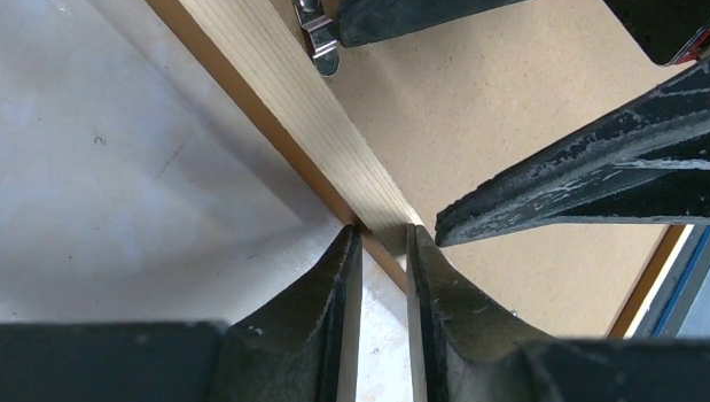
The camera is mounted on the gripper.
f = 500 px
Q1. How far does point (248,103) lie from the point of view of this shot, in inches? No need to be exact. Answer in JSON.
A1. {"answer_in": 5}

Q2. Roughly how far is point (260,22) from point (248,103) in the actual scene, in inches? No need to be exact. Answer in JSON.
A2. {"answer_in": 1}

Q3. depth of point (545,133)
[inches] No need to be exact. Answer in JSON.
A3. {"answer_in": 8}

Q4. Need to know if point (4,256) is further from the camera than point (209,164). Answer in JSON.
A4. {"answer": false}

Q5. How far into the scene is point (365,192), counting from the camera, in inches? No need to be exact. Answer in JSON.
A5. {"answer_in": 5}

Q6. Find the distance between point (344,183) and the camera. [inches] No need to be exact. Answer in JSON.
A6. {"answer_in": 5}

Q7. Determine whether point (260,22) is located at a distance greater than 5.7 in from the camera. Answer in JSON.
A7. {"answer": false}

